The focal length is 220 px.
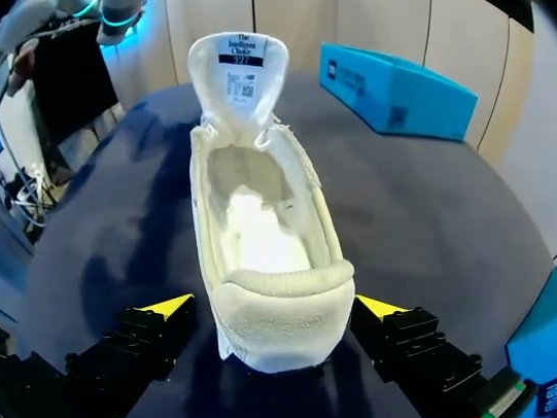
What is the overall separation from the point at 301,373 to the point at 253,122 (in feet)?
0.643

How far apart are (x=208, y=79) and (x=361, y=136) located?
30.1cm

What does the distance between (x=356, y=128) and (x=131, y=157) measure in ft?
1.424

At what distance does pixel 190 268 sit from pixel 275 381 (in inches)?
4.91

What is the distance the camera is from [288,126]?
1.237 feet

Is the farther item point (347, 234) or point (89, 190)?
point (89, 190)

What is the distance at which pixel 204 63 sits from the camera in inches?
5.06

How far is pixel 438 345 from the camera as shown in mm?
50

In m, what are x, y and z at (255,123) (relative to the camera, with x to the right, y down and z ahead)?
(-0.017, -0.068, 0.160)

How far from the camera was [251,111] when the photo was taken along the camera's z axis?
0.541 feet

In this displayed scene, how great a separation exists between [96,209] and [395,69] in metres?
0.529

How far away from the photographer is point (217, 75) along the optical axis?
144 millimetres

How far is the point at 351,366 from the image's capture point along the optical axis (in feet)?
0.415

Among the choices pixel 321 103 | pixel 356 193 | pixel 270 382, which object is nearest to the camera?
pixel 270 382

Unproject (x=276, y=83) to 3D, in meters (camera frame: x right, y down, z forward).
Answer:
(-0.001, -0.091, 0.138)

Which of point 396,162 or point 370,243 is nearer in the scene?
point 370,243

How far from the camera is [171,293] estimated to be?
0.167 metres

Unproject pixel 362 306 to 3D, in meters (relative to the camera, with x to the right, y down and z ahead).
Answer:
(0.041, 0.047, 0.092)

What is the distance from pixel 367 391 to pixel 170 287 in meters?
0.190

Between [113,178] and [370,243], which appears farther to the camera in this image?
[113,178]

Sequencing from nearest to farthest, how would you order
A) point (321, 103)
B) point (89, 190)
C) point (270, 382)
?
point (270, 382) → point (89, 190) → point (321, 103)

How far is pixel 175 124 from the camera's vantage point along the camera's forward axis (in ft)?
1.369

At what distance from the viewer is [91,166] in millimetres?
334
